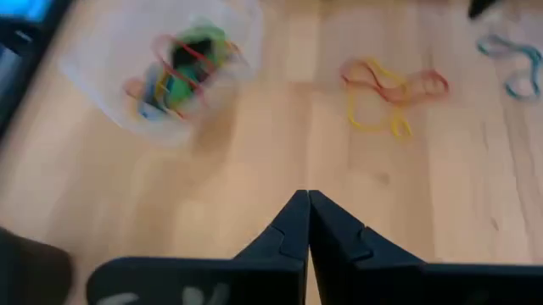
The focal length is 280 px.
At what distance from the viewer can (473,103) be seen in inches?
13.40

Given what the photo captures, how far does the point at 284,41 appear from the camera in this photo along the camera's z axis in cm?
38.4

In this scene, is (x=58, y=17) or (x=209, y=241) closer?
(x=209, y=241)

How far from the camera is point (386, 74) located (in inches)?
14.15

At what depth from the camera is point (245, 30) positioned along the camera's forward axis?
393 millimetres

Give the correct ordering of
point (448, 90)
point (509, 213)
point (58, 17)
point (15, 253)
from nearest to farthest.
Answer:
1. point (15, 253)
2. point (509, 213)
3. point (448, 90)
4. point (58, 17)

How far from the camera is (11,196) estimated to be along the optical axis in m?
0.32

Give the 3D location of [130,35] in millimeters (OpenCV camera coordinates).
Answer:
(-210, -176, 398)

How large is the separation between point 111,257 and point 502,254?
410 millimetres

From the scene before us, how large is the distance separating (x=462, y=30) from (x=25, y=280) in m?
0.56

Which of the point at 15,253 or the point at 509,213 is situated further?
the point at 509,213

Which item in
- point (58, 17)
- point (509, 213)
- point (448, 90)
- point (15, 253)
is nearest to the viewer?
point (15, 253)

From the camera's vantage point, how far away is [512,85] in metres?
0.35

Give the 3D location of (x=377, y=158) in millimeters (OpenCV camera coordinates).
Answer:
(121, 4, 320)

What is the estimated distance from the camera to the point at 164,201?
0.31 meters

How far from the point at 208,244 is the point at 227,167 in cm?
8.8

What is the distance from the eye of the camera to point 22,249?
22.4 cm

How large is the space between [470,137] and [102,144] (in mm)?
448

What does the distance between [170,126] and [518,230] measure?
40.9 centimetres

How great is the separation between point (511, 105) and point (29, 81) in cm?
63.1

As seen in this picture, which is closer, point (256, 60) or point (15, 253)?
point (15, 253)

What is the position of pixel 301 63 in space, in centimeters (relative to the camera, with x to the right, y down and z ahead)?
(3.7, -12.3, 37.0)

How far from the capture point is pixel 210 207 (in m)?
0.31
